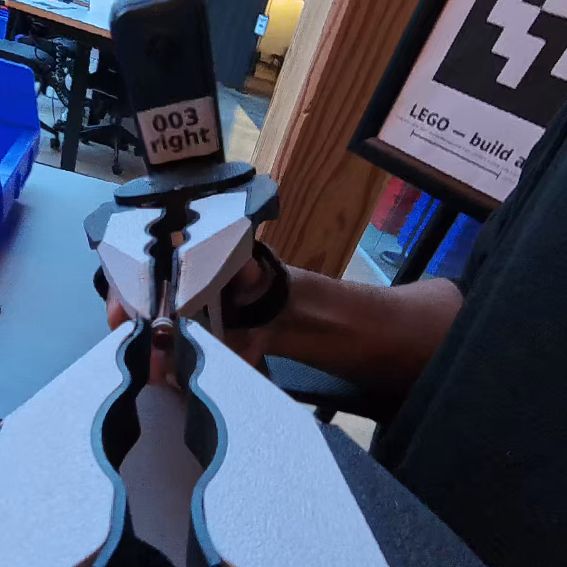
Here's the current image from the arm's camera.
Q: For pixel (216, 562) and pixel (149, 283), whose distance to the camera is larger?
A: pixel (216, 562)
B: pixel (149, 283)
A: B
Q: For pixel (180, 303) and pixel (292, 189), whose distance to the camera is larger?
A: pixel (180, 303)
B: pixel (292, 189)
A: B
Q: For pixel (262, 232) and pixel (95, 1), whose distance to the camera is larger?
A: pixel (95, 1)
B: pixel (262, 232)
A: A
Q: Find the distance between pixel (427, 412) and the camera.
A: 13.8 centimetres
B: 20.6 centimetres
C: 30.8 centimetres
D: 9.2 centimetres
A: C
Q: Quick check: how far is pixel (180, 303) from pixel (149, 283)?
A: 1.7 centimetres
